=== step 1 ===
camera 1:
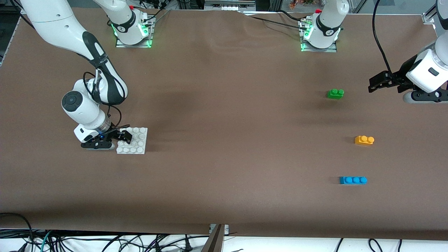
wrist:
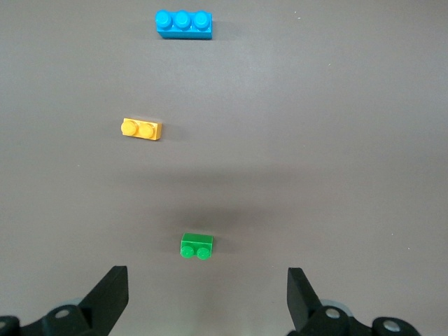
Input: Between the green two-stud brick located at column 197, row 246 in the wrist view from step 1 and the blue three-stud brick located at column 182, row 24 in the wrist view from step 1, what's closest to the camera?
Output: The blue three-stud brick.
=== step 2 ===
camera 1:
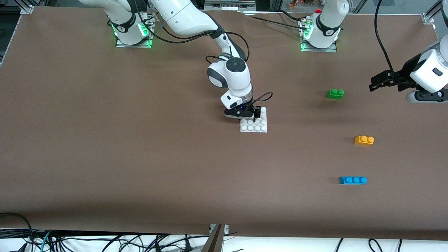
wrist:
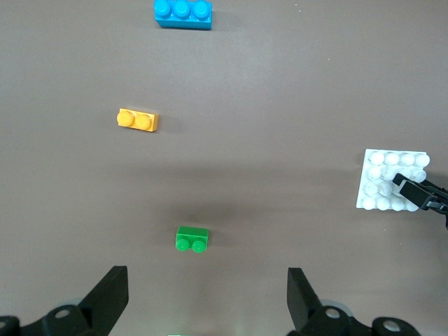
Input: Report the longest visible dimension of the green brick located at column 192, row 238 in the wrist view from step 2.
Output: It's 0.065m long.
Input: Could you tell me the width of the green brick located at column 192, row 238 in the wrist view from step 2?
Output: Probably around 0.046m.
